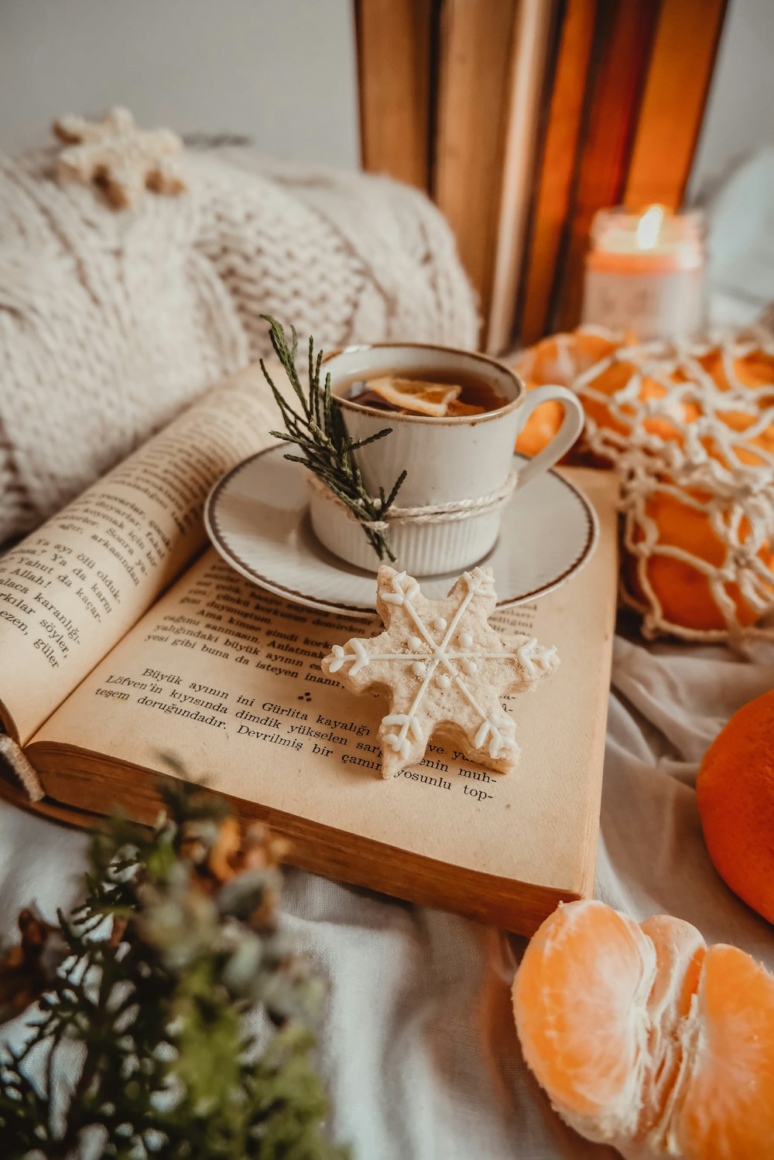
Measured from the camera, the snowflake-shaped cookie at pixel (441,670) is 21.5 centimeters away.
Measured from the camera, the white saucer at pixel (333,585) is 25.0 centimeters away.
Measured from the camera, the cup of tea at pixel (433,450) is 23.3 centimeters away.
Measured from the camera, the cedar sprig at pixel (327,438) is 24.2 centimeters away.
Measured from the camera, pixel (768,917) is 20.8 centimeters away.
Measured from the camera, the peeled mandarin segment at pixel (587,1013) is 16.1 centimeters away.
